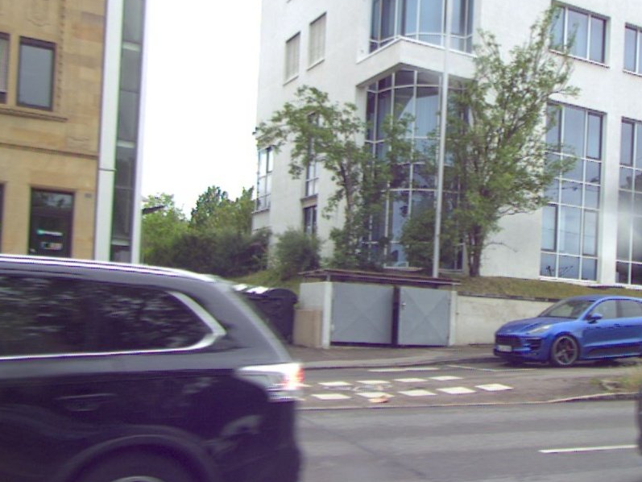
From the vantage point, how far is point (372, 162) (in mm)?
24224

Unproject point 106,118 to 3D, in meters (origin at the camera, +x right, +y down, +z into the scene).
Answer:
(-7.05, -3.86, 27.21)

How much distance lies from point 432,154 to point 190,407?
20.4 meters

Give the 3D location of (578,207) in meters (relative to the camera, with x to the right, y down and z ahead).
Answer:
(9.37, -1.15, 28.33)

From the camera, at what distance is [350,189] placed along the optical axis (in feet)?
78.8

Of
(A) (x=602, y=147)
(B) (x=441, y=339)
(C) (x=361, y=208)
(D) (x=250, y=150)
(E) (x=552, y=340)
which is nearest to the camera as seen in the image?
(E) (x=552, y=340)

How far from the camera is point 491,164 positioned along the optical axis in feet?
71.1

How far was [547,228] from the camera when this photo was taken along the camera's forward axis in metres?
27.9

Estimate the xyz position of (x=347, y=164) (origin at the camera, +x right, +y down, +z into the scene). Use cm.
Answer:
(84, -220, 2420)

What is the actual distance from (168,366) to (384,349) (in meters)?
14.2

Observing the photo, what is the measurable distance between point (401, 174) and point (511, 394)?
14204mm

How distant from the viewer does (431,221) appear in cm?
2476

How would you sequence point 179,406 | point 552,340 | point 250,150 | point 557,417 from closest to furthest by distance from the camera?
point 179,406, point 557,417, point 552,340, point 250,150

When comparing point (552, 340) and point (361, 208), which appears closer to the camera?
point (552, 340)

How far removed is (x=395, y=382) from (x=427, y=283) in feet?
29.2

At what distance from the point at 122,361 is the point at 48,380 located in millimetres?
350

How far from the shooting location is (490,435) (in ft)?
26.4

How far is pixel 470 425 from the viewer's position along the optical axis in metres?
8.58

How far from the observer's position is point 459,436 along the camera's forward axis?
7943 millimetres

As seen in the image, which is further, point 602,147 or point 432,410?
point 602,147

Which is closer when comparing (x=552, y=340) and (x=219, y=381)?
(x=219, y=381)

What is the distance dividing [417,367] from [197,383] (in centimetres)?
1056

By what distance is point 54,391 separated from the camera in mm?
3862
